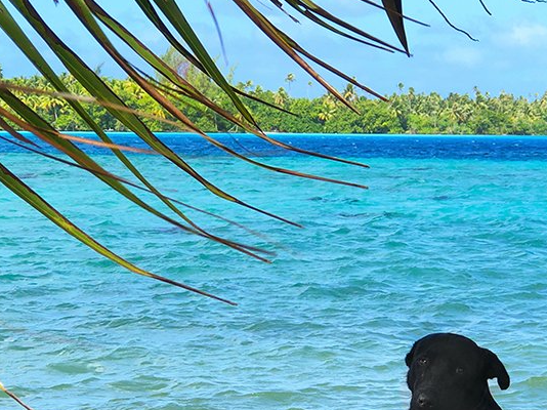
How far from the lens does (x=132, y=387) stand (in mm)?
6796

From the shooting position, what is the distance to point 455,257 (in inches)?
524

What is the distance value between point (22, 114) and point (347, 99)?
48cm

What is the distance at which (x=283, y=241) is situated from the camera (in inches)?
631

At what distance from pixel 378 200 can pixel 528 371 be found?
14961mm

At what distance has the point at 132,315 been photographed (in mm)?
9558

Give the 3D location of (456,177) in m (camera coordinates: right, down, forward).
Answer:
(4.88, -0.71, 29.52)

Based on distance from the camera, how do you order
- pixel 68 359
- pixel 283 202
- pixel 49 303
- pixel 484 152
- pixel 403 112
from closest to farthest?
pixel 68 359 < pixel 49 303 < pixel 283 202 < pixel 484 152 < pixel 403 112

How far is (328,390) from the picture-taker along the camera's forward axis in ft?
21.9

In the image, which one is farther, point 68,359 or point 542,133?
point 542,133

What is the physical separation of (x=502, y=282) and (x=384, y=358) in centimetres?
403

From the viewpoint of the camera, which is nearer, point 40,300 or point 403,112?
point 40,300

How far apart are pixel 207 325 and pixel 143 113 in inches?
322

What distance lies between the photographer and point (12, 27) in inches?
43.7

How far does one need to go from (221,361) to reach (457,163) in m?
31.7

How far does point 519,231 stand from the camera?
16.3 metres

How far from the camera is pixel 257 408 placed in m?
6.32

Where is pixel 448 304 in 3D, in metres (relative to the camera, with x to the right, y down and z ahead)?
(1.61, 0.92, 10.12)

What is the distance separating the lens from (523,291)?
10.9 m

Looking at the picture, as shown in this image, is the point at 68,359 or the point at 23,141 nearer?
the point at 23,141

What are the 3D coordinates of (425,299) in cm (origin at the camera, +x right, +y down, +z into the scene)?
(144, 90, 1042)

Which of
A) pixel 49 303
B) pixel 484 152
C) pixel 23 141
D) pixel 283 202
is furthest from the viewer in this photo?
pixel 484 152

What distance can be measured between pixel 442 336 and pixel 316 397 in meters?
3.32
